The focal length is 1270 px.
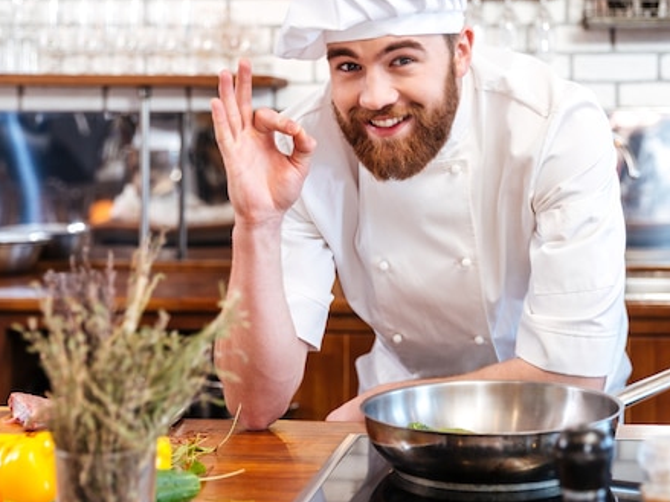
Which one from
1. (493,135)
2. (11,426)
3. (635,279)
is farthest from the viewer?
(635,279)

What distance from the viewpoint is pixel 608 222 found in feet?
8.12

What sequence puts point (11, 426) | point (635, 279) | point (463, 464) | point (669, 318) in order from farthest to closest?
point (635, 279) → point (669, 318) → point (11, 426) → point (463, 464)

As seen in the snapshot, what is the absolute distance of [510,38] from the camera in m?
4.26

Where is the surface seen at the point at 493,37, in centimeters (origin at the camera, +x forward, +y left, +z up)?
(436, -55, 74)

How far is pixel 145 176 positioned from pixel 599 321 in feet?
8.15

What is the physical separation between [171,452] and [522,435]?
50 cm

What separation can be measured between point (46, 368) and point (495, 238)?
1583 mm

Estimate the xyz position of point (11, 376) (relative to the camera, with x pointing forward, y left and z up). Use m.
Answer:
(3.81, 0.96, -0.37)

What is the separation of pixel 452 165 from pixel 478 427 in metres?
0.87

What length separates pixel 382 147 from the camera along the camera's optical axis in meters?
2.44

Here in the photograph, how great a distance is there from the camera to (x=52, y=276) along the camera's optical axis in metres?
1.24

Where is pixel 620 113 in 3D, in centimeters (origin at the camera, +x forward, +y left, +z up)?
(432, -98, 47)

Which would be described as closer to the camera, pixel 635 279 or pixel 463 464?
pixel 463 464

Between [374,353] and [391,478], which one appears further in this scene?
[374,353]

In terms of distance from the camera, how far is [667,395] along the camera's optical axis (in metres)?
3.58

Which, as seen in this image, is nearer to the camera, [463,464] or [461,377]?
[463,464]

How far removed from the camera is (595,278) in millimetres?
2423

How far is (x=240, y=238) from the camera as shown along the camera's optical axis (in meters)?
2.35

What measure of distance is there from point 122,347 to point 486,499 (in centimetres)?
65

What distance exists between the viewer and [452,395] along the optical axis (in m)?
1.90

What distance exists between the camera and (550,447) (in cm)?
160

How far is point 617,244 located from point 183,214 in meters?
2.34
